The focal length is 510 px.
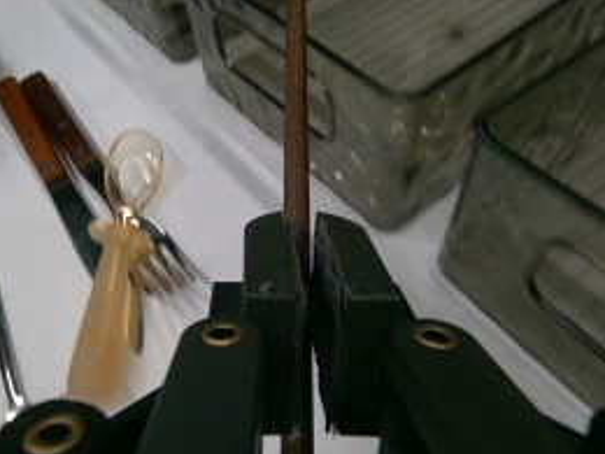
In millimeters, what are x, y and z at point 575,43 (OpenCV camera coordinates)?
(109, -74, 214)

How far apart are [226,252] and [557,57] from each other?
15.7 centimetres

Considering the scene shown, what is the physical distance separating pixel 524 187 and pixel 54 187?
21.2 cm

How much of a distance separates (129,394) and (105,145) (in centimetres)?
14.1

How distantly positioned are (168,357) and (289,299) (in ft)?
0.457

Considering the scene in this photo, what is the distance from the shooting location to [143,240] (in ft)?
0.721

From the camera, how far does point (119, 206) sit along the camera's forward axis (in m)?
0.229

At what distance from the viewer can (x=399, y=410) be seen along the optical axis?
69 mm

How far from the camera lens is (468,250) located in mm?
184

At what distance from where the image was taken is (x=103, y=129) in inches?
10.84

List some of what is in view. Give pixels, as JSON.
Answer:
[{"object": "smoky clear bins", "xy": [408, 89]}]

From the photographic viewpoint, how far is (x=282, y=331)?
7.4 centimetres

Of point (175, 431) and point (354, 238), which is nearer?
point (175, 431)

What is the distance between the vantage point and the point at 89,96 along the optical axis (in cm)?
29.3

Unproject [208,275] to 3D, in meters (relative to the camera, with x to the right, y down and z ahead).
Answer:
(-0.041, 0.021, 0.216)

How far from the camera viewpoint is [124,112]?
28.2 centimetres

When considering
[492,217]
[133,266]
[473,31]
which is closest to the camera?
[492,217]

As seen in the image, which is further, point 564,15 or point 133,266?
point 133,266
